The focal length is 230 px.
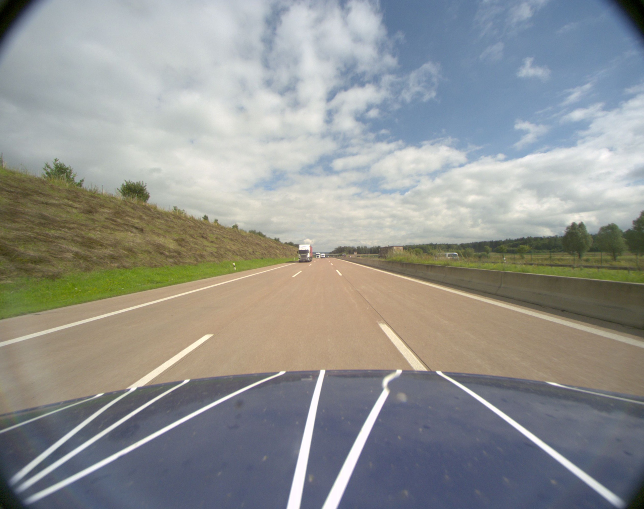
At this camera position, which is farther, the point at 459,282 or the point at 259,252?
the point at 259,252

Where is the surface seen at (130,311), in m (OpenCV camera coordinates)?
(-6.46, 1.81, 7.57)

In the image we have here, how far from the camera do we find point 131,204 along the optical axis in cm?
3005

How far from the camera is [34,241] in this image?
13360 millimetres

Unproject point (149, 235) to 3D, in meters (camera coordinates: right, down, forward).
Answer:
(-18.83, -2.33, 24.48)

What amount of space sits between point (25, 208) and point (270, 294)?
20.1 meters

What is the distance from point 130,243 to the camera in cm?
2018

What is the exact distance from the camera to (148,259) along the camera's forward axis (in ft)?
63.8

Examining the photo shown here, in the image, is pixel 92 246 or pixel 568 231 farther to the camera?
pixel 568 231

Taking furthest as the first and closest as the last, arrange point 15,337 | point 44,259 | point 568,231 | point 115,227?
point 568,231 > point 115,227 > point 44,259 > point 15,337

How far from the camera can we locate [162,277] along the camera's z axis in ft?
56.7

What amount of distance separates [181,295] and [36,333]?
4849mm

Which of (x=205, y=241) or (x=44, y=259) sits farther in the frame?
(x=205, y=241)

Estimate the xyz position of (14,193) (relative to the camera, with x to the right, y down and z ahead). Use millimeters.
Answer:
(-22275, -4545, 16327)

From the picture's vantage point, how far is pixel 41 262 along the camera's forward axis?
12098 mm

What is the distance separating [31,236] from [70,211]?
716 centimetres

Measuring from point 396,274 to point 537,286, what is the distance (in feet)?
34.2

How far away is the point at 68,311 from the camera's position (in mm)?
7863

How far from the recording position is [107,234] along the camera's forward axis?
1908 centimetres

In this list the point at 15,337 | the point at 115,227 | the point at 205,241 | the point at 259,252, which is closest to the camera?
the point at 15,337

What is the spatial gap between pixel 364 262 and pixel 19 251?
31.0m

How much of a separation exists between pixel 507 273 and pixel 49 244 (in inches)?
941

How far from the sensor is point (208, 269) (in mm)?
25098
